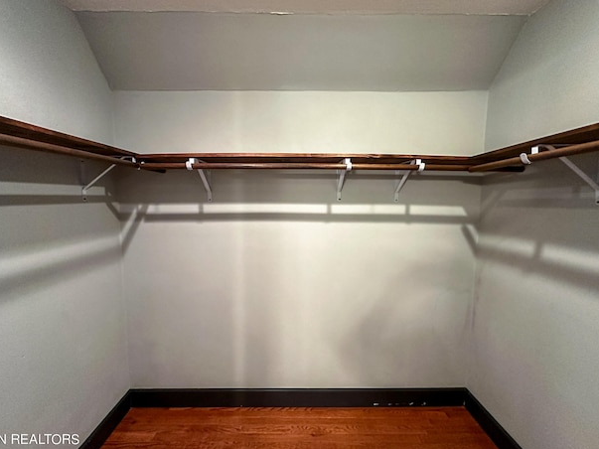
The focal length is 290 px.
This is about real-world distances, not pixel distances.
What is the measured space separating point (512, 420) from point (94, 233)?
7.97ft

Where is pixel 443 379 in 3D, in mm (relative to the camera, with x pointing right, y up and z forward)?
(950, -1026, 1904)

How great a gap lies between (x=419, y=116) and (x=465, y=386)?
5.84 ft

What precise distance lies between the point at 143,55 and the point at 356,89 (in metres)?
1.19

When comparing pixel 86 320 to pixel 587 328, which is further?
pixel 86 320

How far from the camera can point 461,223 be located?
1.80 metres

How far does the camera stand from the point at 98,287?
1567 millimetres

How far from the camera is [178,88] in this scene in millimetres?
1681

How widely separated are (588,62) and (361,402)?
6.86ft

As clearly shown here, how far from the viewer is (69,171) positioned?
4.38 ft

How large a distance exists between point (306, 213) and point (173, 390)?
145 centimetres

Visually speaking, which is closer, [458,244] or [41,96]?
[41,96]

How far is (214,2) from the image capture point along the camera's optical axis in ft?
4.20

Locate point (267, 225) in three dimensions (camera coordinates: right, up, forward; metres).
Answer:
(-0.20, -0.01, 1.78)

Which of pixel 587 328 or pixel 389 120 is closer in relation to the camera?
pixel 587 328

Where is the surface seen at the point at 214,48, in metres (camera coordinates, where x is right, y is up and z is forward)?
(-0.45, 0.93, 1.48)

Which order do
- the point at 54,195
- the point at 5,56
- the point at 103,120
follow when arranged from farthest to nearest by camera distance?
the point at 103,120
the point at 54,195
the point at 5,56

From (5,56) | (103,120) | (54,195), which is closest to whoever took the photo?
(5,56)

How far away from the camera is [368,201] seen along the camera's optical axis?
178 cm

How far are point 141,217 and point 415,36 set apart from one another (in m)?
1.84

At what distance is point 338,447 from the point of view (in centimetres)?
157

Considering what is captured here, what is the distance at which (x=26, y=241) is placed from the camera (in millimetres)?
1120

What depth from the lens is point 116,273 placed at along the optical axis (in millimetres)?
1727
